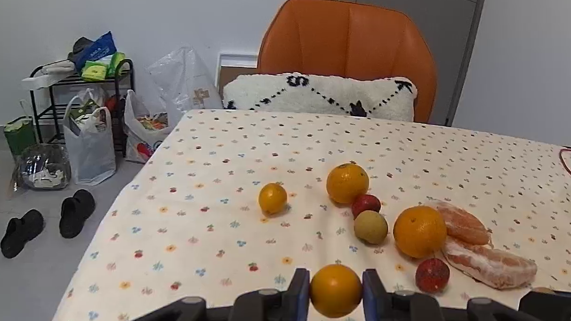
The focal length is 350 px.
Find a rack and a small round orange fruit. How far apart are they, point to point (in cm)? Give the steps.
Rack: at (124, 80), depth ~ 154.3 cm
Small round orange fruit: at (419, 231), depth ~ 26.0 cm
Difference across the image ~ 136.1 cm
Depth difference = 154.3 - 26.0 = 128.3 cm
Total distance = sqrt(difference across the image**2 + depth difference**2) = sqrt(136.1**2 + 128.3**2) = 187.0 cm
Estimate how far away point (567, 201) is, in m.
0.41
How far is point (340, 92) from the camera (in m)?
0.81
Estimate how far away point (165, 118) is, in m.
1.64
